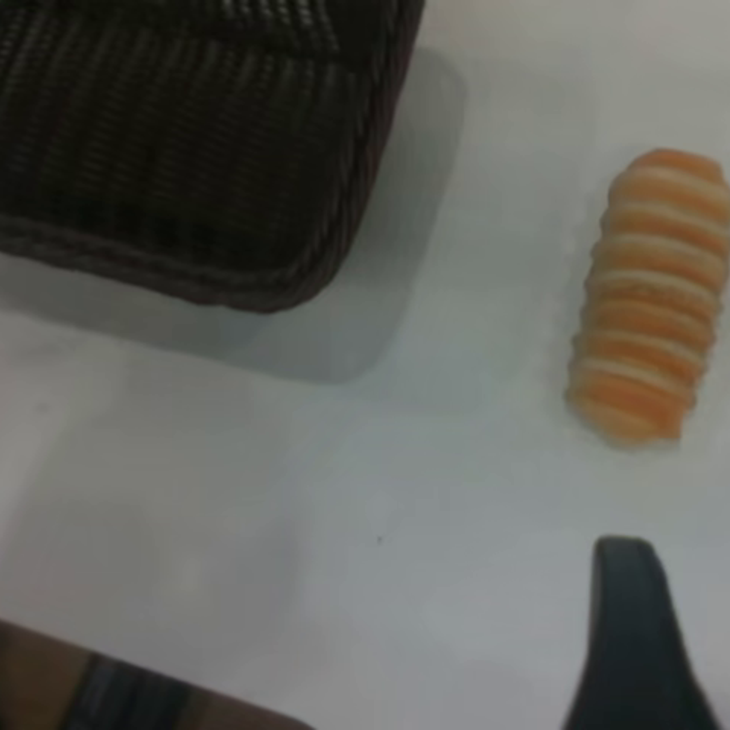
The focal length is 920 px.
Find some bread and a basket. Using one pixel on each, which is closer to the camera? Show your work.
Bread: pixel (662, 254), depth ≈ 42.2 cm
Basket: pixel (178, 148), depth ≈ 50.3 cm
Compare the depths: 42.2 < 50.3
Closer to the camera: bread
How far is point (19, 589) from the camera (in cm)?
44.8
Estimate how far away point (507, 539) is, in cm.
42.8
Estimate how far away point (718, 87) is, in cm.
49.6
